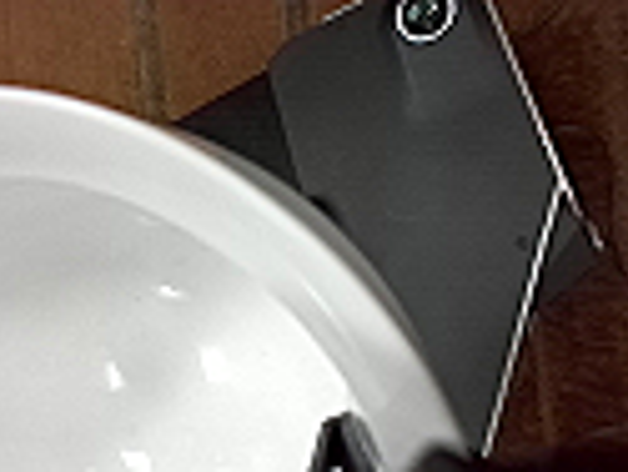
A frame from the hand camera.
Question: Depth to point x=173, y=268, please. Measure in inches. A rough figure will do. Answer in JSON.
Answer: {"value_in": 6}

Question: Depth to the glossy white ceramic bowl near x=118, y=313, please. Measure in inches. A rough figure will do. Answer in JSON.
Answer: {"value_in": 6}

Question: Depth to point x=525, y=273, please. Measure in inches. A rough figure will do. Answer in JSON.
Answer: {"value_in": 14}

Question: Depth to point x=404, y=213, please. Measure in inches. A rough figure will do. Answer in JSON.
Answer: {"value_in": 17}

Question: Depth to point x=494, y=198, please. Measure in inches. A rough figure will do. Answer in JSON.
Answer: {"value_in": 15}

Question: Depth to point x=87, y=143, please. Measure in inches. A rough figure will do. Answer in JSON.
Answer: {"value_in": 4}

